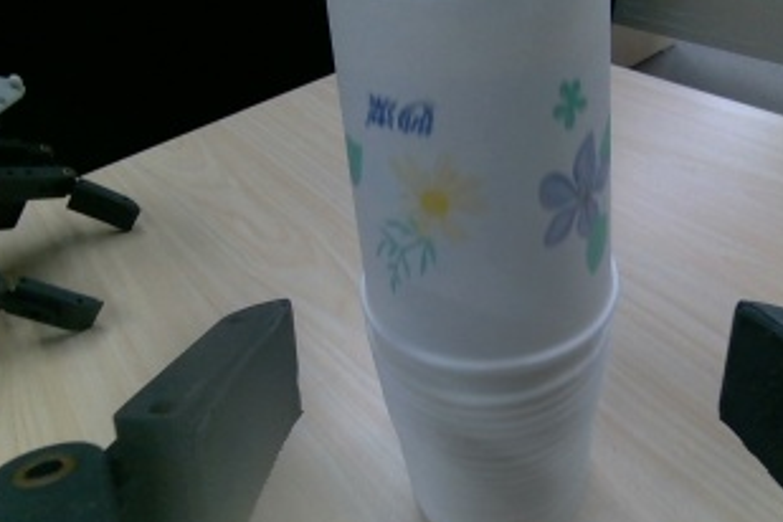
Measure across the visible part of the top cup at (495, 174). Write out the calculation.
Real span: about 5.7 cm
Opposite edges: (354, 177), (609, 172)
Span in the image = sqrt((609 - 354)^2 + (177 - 172)^2) = 255 px
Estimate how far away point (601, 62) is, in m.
0.109
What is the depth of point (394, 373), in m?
0.151
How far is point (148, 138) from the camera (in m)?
0.806
